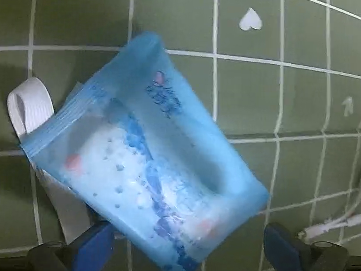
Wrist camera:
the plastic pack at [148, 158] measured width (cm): 6.9
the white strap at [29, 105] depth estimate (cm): 12.5
